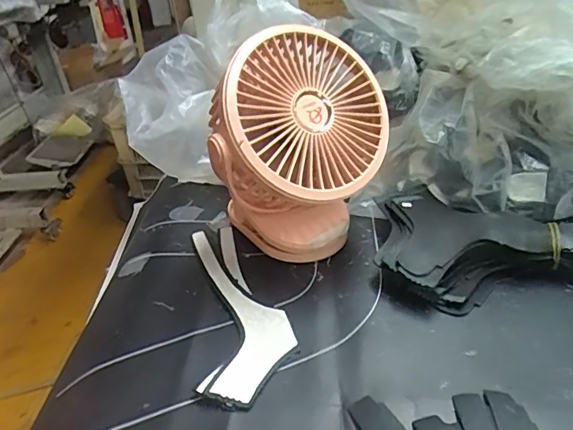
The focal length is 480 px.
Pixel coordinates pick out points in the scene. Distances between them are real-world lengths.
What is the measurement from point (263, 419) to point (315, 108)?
0.669ft

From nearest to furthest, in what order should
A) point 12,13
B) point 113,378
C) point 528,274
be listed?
point 113,378 → point 528,274 → point 12,13

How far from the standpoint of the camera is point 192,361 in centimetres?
31.0

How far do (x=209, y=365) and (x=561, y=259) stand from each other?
0.252 meters

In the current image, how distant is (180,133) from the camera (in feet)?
1.506

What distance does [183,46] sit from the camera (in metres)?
0.490

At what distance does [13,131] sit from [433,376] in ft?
7.664

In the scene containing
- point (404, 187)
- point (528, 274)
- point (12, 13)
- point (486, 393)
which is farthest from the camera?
point (12, 13)

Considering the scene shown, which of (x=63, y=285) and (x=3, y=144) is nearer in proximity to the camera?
(x=63, y=285)

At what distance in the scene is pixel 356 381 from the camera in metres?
0.290

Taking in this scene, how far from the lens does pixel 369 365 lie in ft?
0.981

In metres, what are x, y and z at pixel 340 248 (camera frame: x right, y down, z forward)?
(0.044, 0.027, 0.395)

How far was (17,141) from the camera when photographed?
216.6cm

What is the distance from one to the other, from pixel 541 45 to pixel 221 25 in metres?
0.296

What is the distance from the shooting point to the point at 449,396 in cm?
27.4

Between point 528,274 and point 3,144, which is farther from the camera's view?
point 3,144

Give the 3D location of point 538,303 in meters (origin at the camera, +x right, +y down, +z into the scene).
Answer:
(0.175, 0.062, 0.336)

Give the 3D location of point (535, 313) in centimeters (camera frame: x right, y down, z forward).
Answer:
(16.8, 6.6, 32.7)

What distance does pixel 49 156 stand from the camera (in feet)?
6.605

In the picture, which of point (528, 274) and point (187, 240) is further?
point (187, 240)

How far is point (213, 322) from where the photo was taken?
33.9 centimetres

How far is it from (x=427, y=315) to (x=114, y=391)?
211mm

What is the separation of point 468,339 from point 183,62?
0.360 metres
